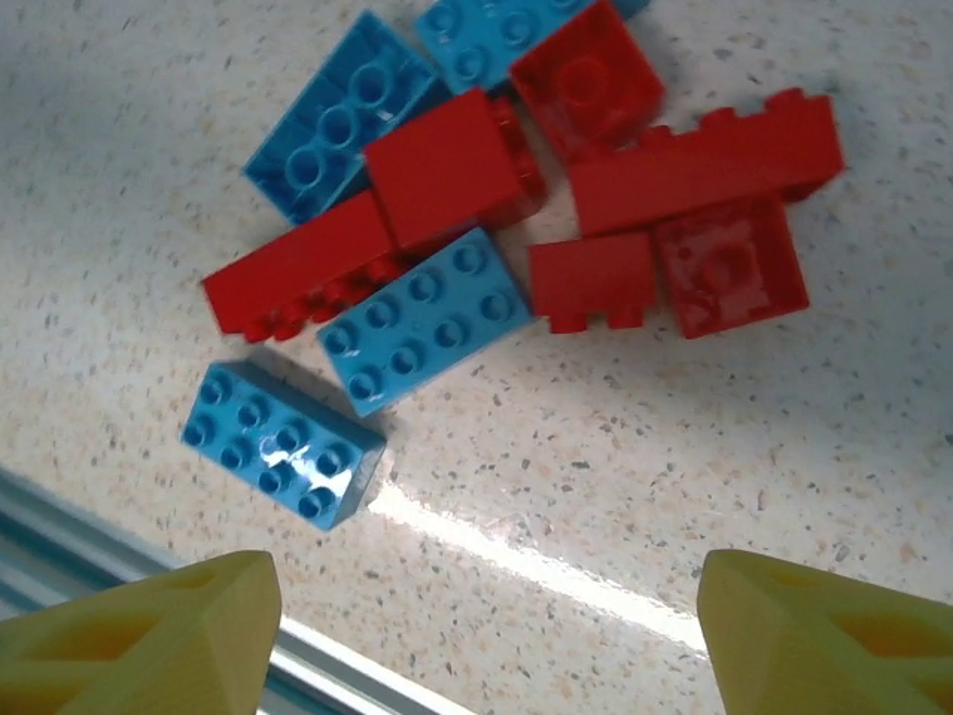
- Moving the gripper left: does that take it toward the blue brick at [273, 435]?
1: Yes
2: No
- 1
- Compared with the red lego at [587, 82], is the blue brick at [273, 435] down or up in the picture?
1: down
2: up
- 1
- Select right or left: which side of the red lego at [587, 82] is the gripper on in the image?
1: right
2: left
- 2
